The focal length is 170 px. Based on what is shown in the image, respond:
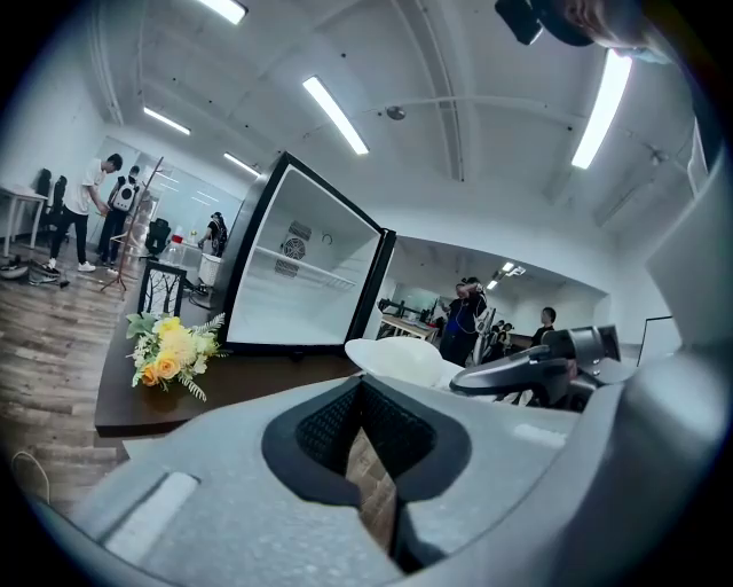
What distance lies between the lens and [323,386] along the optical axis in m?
0.090

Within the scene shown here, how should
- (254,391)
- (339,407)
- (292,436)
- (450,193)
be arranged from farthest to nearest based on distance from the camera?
(450,193) > (254,391) > (339,407) > (292,436)

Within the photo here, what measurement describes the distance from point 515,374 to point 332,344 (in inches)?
20.55

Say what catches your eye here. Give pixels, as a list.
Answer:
- plate (394,358)

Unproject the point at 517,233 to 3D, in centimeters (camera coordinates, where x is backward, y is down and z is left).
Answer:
(-208.9, -90.7, -236.4)

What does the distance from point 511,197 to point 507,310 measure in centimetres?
291.7

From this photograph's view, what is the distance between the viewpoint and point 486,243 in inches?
91.15

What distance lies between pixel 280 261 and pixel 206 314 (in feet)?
1.055

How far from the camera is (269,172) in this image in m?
0.323

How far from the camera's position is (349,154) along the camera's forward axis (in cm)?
292.5

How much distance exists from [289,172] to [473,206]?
3.111m

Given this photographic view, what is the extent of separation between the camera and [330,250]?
2.361ft

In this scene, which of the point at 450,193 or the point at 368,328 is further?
the point at 450,193

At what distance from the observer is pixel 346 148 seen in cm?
279.5

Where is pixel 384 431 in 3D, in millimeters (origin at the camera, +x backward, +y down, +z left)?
(-78, 75, -11)

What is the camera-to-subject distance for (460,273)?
402.1 cm

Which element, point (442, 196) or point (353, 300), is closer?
point (353, 300)

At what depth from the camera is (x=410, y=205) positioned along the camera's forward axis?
2938 mm
